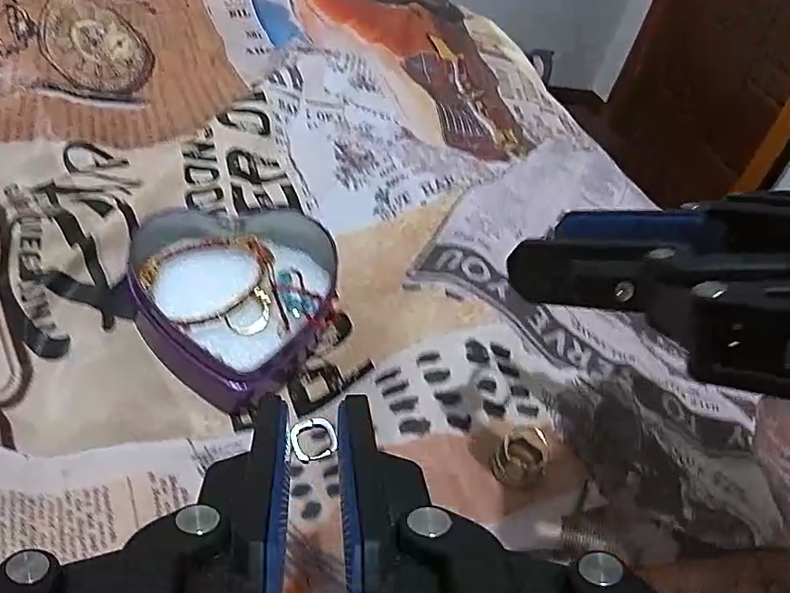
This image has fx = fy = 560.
Operator: If I'm looking through this camera, how far away is the small purple heart-shaped box? (in centimetres) Tell me briefly.
Robot: Looks like 22.6 centimetres.
Operator: Does the small purple heart-shaped box stretch wider than 4 centimetres? Write 1 for yes and 0 for no.
Robot: 1
